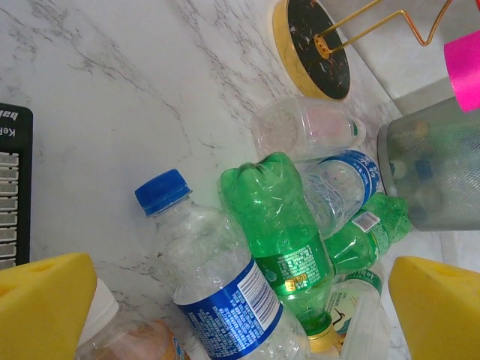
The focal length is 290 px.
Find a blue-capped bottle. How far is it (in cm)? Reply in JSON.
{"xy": [237, 316], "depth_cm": 16.4}
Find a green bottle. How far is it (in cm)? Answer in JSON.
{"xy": [262, 193], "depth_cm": 21.1}
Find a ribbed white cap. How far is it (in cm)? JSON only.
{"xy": [103, 307], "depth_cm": 13.0}
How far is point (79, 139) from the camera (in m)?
0.18
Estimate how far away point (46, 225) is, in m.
0.15
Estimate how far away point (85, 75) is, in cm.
18.6
